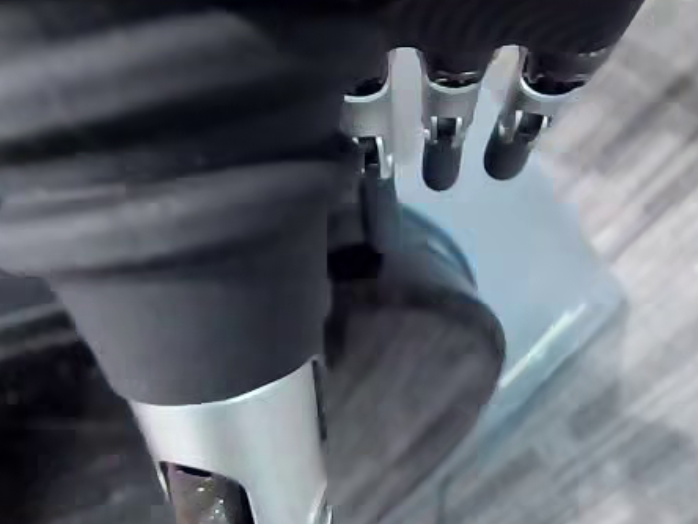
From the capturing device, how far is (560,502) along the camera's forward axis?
51.9 centimetres

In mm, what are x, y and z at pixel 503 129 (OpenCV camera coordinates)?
(49, -42, 153)

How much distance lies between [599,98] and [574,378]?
13.09 inches

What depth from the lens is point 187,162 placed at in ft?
0.166

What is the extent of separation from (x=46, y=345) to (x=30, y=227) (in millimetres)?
68

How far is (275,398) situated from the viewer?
0.062 metres

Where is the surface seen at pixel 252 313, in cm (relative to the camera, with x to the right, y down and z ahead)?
(-1.1, 0.6, 5.6)

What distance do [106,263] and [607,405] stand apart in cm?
57.9

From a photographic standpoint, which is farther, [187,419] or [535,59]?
[535,59]

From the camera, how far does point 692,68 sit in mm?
518

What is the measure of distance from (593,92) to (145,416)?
64.4 cm

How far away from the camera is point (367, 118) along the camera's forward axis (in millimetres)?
136

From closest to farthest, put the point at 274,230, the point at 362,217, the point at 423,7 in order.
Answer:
the point at 274,230, the point at 423,7, the point at 362,217

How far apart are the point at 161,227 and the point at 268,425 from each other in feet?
0.097

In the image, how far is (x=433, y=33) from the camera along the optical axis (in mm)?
86

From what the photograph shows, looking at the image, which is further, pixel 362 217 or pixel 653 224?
pixel 653 224

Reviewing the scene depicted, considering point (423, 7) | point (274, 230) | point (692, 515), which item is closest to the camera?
point (274, 230)

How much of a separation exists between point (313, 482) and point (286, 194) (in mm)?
45

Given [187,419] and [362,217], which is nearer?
[187,419]

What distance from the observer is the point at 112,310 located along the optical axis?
0.054 metres

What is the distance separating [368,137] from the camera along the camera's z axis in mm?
142

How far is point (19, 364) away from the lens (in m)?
0.103

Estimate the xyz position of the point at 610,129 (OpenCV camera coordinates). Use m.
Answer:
(0.306, -0.154, 0.557)
